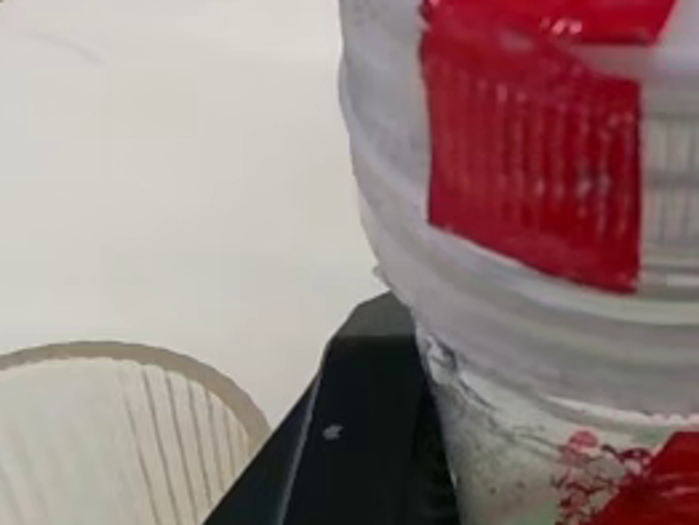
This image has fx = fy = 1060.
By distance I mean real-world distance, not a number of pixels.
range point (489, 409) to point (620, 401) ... 9 millimetres
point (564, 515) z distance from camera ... 64 millimetres
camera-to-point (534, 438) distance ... 62 millimetres
